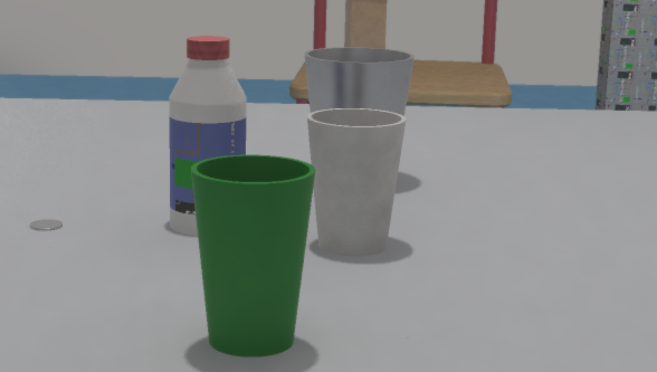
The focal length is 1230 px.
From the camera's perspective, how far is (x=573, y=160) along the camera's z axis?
112.4 centimetres

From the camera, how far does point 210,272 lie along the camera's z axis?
25.20 inches

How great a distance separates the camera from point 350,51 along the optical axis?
103.2 centimetres

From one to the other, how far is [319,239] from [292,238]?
0.674 feet

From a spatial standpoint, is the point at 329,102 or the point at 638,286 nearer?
the point at 638,286

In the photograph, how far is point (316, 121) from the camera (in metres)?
0.81

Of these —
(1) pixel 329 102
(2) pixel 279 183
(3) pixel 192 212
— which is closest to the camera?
(2) pixel 279 183

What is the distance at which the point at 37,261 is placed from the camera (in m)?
0.79

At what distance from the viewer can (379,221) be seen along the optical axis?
82.2 cm

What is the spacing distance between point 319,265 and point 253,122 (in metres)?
0.48

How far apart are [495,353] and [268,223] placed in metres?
0.14

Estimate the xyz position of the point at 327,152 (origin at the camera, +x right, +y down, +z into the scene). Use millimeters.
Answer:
(0, -22, 805)

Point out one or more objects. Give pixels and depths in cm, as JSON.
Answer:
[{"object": "bottle", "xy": [202, 122], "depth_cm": 84.0}, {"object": "cup", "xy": [251, 248], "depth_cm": 62.6}, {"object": "coin", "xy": [46, 225], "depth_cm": 86.9}]

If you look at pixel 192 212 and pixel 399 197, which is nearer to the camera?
pixel 192 212

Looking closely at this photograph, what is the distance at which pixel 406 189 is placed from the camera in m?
1.00

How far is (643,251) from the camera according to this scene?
0.85m

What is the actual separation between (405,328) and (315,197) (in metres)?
0.16

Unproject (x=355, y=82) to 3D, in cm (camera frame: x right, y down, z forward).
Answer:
(2.1, -8.1, 95.5)
